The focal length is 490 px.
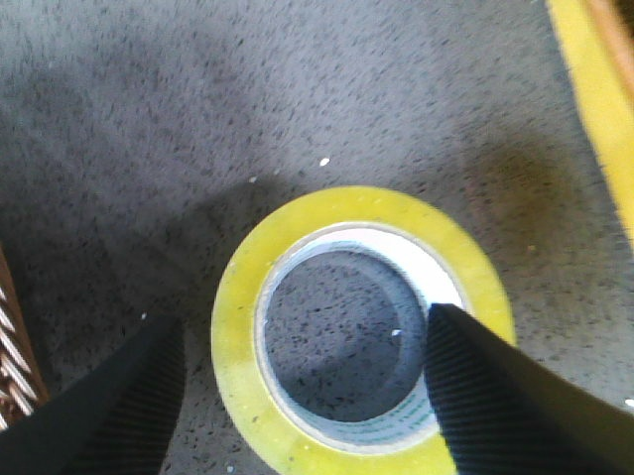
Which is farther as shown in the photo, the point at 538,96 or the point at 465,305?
the point at 538,96

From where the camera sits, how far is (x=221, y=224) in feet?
0.784

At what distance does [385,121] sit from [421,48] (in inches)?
1.88

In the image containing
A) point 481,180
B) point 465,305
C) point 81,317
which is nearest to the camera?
point 465,305

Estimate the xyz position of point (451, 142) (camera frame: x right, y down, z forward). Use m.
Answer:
(0.069, -0.049, 0.249)

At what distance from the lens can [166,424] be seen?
0.101 meters

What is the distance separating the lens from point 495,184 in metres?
0.245

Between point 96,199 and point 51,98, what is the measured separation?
61 mm

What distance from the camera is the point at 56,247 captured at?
0.740ft

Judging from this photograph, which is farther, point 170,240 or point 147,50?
point 147,50

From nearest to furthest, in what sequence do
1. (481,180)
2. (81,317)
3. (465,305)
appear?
1. (465,305)
2. (81,317)
3. (481,180)

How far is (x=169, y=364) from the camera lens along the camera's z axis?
10.2cm

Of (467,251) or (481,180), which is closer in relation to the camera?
(467,251)

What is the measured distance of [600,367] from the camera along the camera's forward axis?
231 millimetres

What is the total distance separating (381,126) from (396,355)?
0.115 m

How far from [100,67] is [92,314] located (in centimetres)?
12.8

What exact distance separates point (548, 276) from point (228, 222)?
6.21 inches

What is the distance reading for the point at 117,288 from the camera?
22.2 cm

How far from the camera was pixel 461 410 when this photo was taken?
0.322 ft

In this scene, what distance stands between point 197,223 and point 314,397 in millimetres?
98

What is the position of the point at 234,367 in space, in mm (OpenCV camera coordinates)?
(-29, 46, 174)

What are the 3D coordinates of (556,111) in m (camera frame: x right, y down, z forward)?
(0.125, -0.066, 0.253)

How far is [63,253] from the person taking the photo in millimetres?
225
